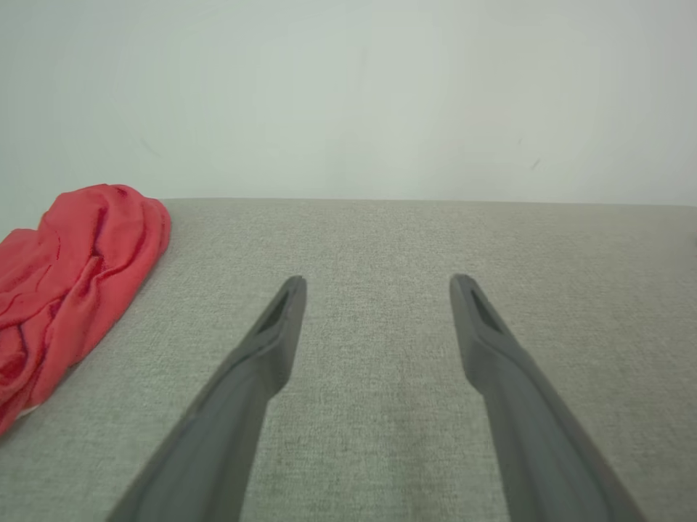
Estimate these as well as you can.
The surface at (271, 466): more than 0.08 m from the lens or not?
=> Yes
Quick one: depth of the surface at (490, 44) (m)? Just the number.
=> 0.449
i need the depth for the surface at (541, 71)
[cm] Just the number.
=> 46.1
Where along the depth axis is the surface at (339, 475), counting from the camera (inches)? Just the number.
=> 5.7
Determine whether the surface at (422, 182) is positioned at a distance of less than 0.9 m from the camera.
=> Yes
